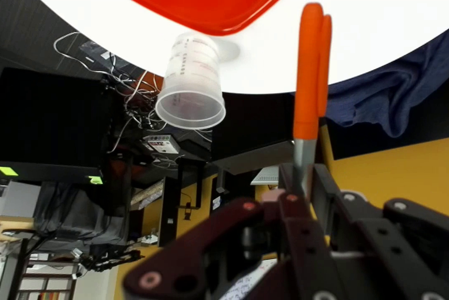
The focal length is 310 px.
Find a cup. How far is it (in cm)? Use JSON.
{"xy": [192, 79], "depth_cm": 37.0}
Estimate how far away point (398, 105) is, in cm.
77.9
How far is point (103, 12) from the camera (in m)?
0.384
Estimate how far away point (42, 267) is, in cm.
215.8
